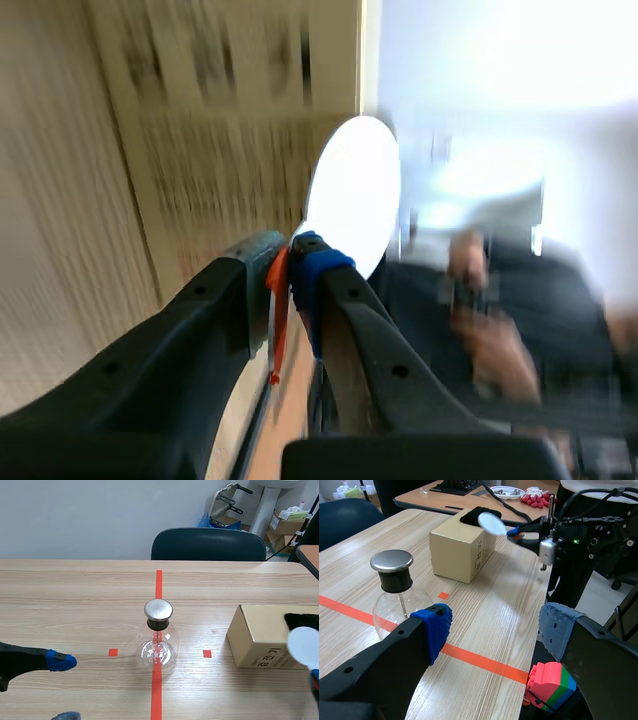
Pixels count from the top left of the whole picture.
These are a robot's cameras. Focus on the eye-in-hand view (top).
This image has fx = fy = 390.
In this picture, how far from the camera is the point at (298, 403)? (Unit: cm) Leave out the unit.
60.3
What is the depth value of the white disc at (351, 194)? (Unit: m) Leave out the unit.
0.150
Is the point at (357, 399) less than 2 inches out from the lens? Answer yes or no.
No
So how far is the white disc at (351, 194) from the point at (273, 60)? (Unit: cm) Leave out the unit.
5.5
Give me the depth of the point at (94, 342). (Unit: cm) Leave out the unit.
16.0
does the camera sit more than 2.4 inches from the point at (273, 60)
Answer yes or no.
Yes
